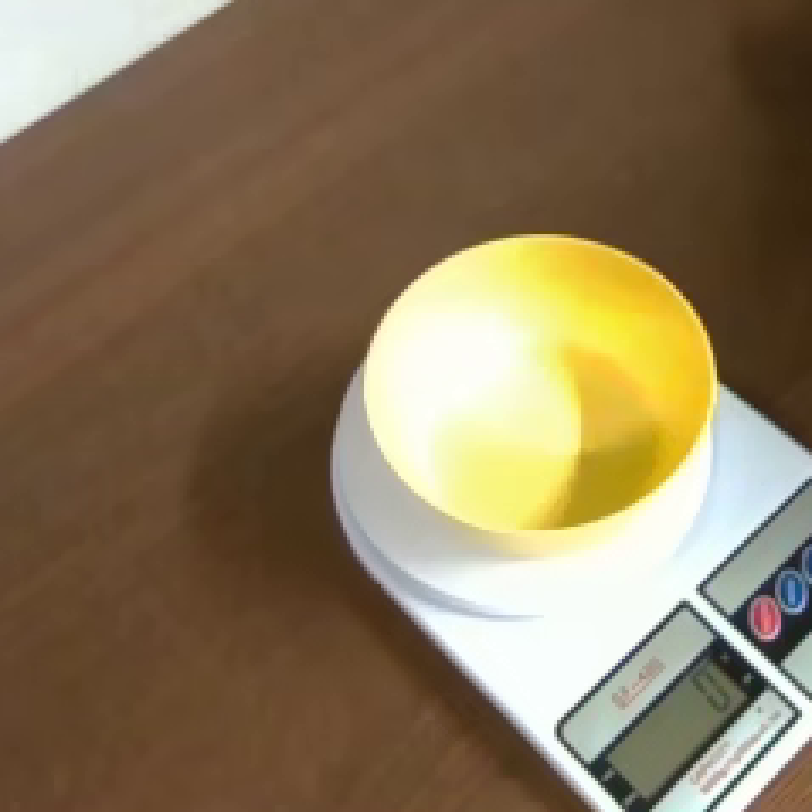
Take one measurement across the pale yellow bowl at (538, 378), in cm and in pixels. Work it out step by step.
Actual size: about 11.6 cm
Opposite edges: (417, 494), (668, 285)
Size in pixels = sqrt((668 - 417)^2 + (494 - 285)^2) = 327 px
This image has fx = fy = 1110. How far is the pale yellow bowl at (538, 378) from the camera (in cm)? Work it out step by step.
Depth = focal length * actual size / size in pixels = 1110 * 11.6 / 327 = 39.4 cm
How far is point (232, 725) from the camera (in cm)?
40.8
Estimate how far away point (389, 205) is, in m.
0.53
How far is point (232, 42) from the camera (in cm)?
60.0
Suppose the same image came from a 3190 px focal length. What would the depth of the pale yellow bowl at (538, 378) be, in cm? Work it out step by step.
Depth = focal length * actual size / size in pixels = 3190 * 11.6 / 327 = 113.2 cm
